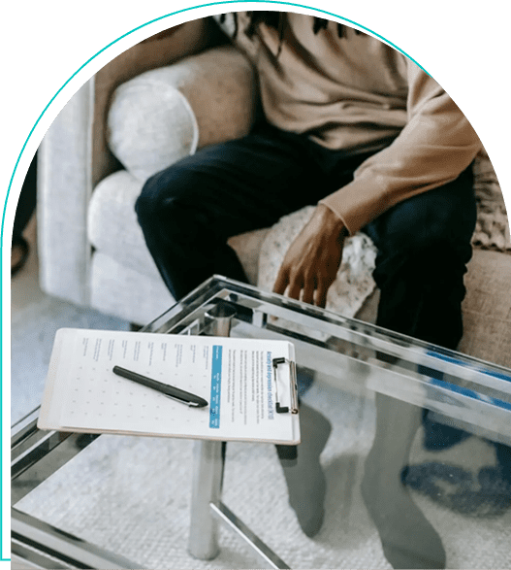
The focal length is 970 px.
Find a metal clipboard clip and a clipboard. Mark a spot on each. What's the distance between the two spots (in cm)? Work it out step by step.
Metal clipboard clip: pixel (292, 386), depth ≈ 131.6 cm
Clipboard: pixel (175, 366), depth ≈ 133.1 cm
Gap across the image ≈ 16.2 cm
Depth gap = 133.1 - 131.6 = 1.5 cm
Straight-line distance = sqrt(gap across the image^2 + depth gap^2) = sqrt(16.2^2 + 1.5^2) = 16.3 cm
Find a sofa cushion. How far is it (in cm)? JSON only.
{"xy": [181, 110], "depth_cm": 165.5}
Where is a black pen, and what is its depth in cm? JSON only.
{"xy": [162, 387], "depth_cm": 127.7}
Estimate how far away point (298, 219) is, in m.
1.659
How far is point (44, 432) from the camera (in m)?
1.214
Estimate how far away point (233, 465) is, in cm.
127.7
